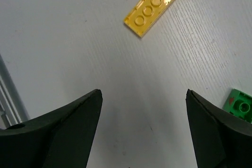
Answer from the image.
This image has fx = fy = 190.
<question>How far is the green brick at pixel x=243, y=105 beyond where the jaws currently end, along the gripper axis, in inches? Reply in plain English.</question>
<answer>Only counting the approach direction, the green brick at pixel x=243, y=105 is forward of the fingertip plane by 1.3 in.</answer>
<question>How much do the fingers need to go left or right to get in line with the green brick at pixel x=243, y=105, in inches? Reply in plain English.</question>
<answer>Taken left-right from the claw, the green brick at pixel x=243, y=105 is located 4.8 in to the right.</answer>
